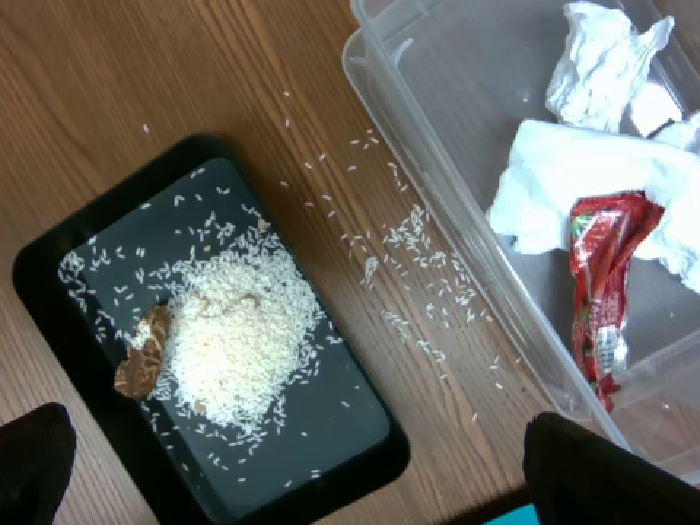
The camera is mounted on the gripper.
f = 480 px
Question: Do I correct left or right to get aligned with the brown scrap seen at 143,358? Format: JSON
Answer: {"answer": "left"}

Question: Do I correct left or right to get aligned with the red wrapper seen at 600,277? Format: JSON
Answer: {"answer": "right"}

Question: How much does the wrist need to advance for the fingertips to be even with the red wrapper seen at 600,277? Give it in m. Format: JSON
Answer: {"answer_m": 0.192}

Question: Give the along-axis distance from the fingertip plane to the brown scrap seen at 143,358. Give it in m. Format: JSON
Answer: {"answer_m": 0.212}

